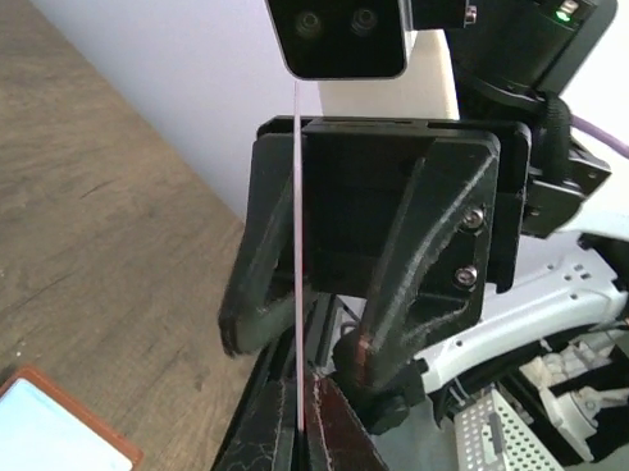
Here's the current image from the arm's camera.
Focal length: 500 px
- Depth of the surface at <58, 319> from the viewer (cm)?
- Around 38.2 centimetres.
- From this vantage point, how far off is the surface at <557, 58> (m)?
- Around 0.223 metres.
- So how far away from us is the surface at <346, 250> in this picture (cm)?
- Around 19.4 centimetres.
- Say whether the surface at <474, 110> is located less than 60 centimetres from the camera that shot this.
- Yes.
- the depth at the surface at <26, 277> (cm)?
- Around 38.3 centimetres.
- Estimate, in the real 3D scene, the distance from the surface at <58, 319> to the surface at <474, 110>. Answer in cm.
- Around 33.4 centimetres.
